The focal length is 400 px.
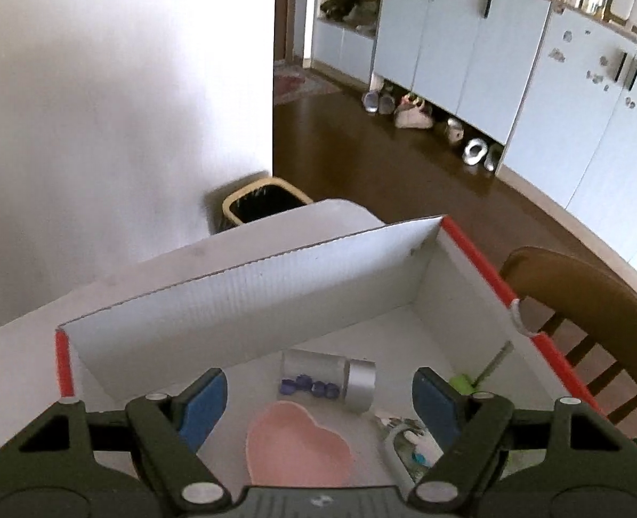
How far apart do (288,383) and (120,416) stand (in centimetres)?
21.7

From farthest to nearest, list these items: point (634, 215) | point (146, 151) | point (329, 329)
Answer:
1. point (634, 215)
2. point (146, 151)
3. point (329, 329)

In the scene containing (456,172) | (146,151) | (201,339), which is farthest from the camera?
(456,172)

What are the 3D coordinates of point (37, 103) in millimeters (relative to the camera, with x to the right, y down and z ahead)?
(-622, -355, 676)

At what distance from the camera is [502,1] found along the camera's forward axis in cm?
139.2

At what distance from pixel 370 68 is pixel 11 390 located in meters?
2.454

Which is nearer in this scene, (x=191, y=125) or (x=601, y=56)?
(x=191, y=125)

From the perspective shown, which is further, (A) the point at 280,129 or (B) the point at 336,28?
(B) the point at 336,28

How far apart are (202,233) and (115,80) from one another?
1.981 ft

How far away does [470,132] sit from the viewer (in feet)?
6.430

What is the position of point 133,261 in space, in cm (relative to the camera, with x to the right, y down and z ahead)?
(-57.3, 0.2, 114.8)

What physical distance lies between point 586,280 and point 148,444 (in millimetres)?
460

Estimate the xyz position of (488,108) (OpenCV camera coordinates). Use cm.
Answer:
(83.1, -75.1, 174.5)

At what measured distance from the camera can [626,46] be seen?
103.9 cm

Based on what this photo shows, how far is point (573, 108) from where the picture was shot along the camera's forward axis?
137.6 centimetres

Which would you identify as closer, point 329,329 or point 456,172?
point 329,329

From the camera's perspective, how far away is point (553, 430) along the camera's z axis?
0.234ft

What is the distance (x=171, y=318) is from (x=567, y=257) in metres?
0.412

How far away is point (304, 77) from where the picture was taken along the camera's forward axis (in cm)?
253.1

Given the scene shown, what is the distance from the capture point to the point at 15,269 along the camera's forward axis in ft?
2.836

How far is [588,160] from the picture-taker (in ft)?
4.656

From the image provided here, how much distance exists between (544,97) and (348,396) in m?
1.756

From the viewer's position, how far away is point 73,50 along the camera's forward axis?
664 millimetres
